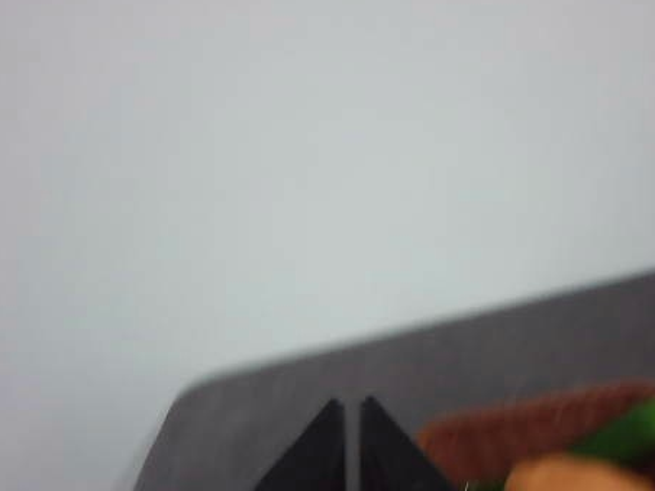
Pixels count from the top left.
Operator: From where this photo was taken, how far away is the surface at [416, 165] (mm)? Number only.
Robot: 743
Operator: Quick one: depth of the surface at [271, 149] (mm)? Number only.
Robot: 739
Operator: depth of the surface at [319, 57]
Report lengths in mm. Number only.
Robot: 712
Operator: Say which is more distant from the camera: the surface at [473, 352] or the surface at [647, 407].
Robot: surface at [473, 352]
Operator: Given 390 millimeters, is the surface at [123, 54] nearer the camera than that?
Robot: no
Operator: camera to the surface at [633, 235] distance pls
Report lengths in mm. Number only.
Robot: 764
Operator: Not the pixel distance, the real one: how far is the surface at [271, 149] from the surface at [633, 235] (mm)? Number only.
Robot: 433
